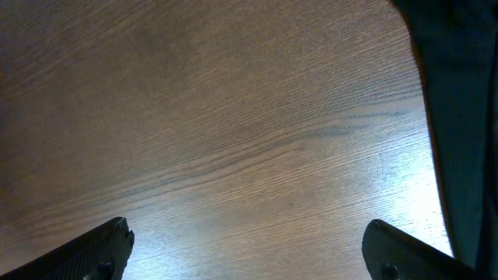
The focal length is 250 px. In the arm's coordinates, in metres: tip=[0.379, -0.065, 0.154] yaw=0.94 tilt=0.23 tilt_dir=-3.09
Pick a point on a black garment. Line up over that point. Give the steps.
Black garment: at (454, 26)
Going straight down, the gripper lands at: (271, 134)
Gap right in the image ≈ 0.140 m
Gap up in the image ≈ 0.096 m
Image right, in the arm's axes = (cos(yaw), sin(yaw)) = (cos(0.94), sin(0.94)) = (0.590, 0.808)
Image up, in the arm's axes = (-sin(yaw), cos(yaw)) = (-0.808, 0.590)
Move = gap right × image right + gap up × image up = 0.140 × (0.590, 0.808) + 0.096 × (-0.808, 0.590) = (0.005, 0.170) m
New position = tip + move = (0.379, -0.065) + (0.005, 0.170) = (0.384, 0.105) m
Length of the move = √(0.005² + 0.170²) = 0.170 m
Lined up to begin with (within 0.02 m)? 0.170 ≥ 0.02, so no
